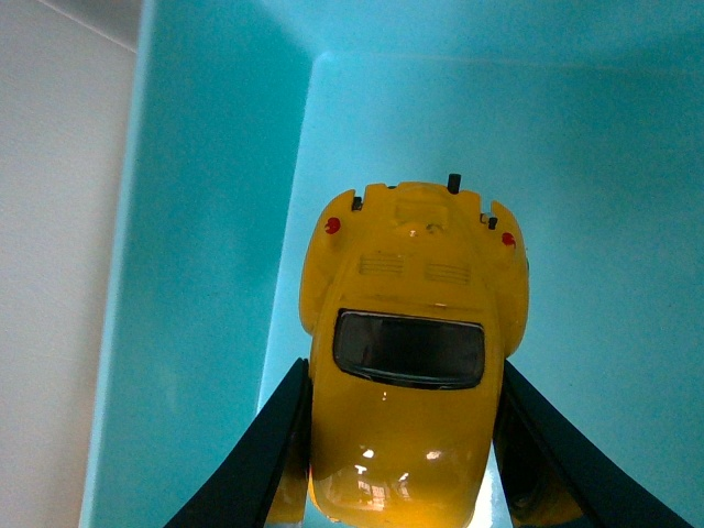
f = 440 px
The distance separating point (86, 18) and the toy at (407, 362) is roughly 0.252 meters.
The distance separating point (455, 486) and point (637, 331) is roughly 0.150 meters.
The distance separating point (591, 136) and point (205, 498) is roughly 0.198 meters.
